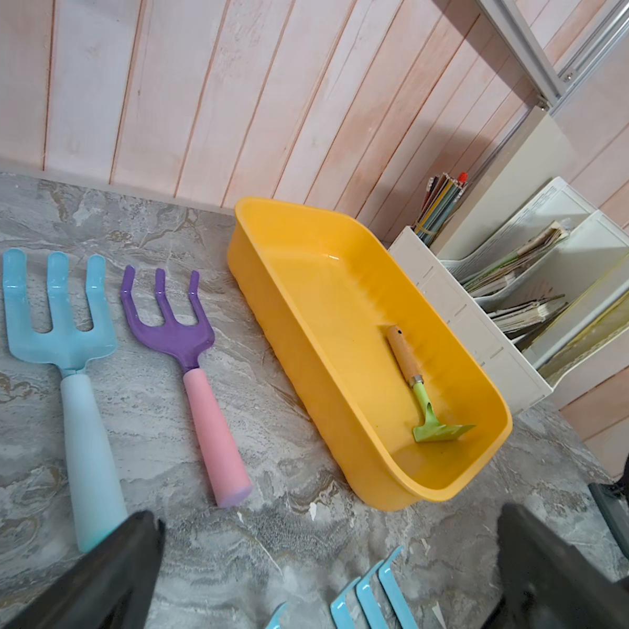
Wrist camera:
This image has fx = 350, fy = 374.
If the photo were rotated a quarter turn clockwise, would the purple fork at column 184, row 342 end up nearer the bottom or top?
a. top
b. bottom
a.

If a person has spotted the purple fork at column 184, row 342, is looking leftward in the picture the right advice for finding the light blue rake at column 65, row 348?
a. no
b. yes
b.

